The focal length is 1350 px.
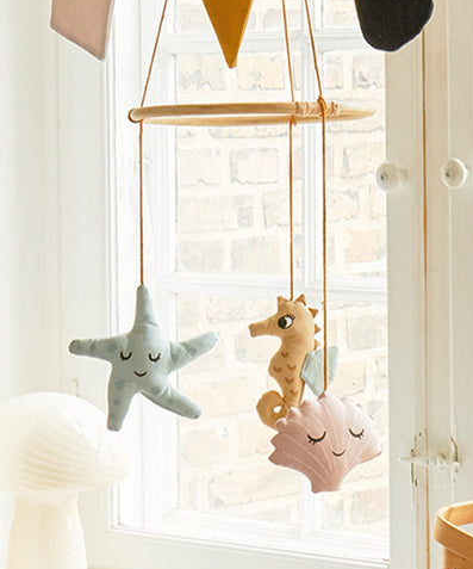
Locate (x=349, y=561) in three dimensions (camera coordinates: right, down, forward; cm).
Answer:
(16, 39, 194)

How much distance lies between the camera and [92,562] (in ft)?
7.11

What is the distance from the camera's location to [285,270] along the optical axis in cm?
201

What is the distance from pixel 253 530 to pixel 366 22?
2.97 feet

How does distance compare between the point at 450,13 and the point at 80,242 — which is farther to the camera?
the point at 80,242

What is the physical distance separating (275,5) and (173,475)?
74cm

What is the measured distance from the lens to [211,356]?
2083mm

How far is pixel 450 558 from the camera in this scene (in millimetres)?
1654

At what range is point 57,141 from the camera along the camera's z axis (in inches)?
84.1

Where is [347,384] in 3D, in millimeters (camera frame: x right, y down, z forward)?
(159, 142, 1952)

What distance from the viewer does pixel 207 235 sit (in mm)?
2070

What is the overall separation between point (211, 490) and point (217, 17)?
33.2 inches

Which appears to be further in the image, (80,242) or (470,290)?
(80,242)

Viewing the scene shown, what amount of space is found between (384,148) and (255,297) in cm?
31

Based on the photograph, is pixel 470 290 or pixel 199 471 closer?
pixel 470 290

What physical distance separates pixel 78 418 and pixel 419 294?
1.70ft

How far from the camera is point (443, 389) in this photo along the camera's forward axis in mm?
1848

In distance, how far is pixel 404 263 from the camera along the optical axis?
73.1 inches

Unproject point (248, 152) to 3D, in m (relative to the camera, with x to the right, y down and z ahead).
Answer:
(0.02, -0.20, 2.02)

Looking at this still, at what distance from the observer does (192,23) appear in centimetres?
204

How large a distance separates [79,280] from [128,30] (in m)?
0.40
